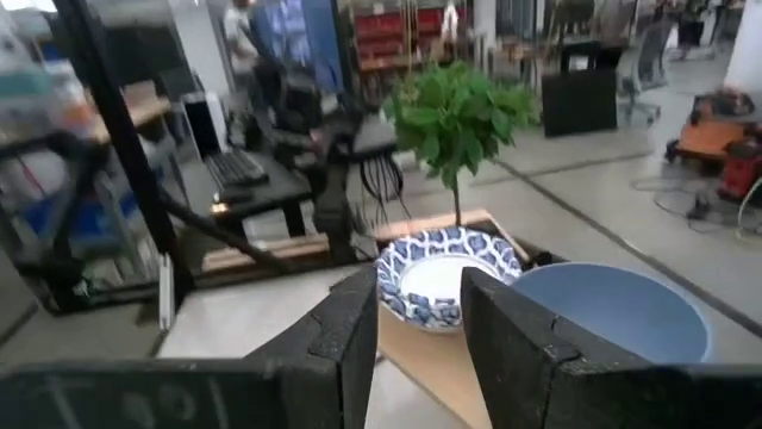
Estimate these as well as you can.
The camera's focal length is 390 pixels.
Query: What would it take, sideways and vertically, for the arm to point at the blue bowl at (620,304), in centimeters? Answer in a sentence.
Result: Move 19.4 centimetres to the right and 13.4 centimetres down to align with the blue bowl at (620,304).
Query: Find the distance between the blue-patterned bowl at (422,262) and the camera. Use centimeters. Answer in a sentence.
Result: The camera is 54.3 centimetres from the blue-patterned bowl at (422,262).
Query: how much further forward from the fingertips to the blue bowl at (620,304)
Use centimeters. Tell me briefly.
Result: Around 19.1 centimetres to go.
